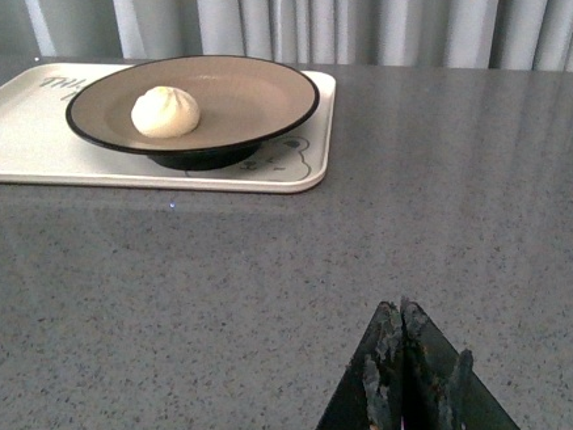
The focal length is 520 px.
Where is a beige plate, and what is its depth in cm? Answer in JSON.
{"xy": [252, 100], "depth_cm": 53.8}
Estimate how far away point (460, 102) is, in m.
0.633
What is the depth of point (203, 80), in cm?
56.7
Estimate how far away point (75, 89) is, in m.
0.624
